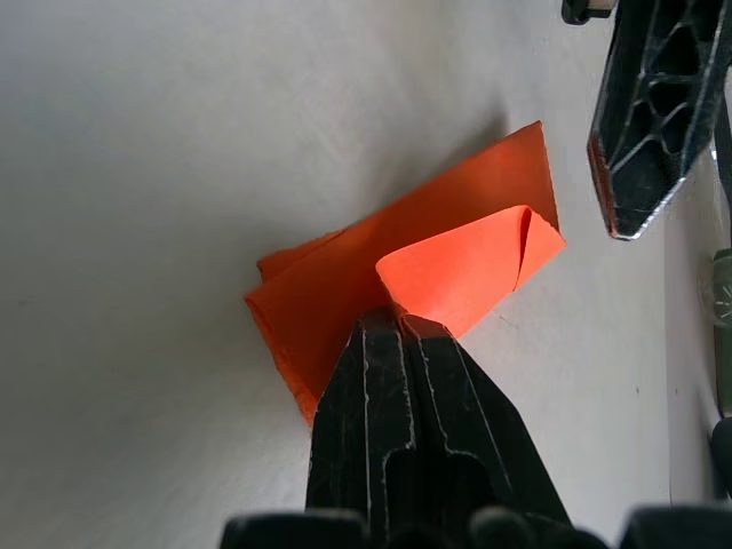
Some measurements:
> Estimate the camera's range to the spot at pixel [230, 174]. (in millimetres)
99 millimeters
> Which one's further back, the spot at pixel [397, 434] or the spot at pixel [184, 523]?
the spot at pixel [184, 523]
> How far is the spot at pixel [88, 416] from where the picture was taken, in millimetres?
75 millimeters
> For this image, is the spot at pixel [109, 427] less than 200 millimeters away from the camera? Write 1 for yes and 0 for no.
1
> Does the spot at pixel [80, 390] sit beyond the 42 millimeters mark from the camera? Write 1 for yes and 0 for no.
1
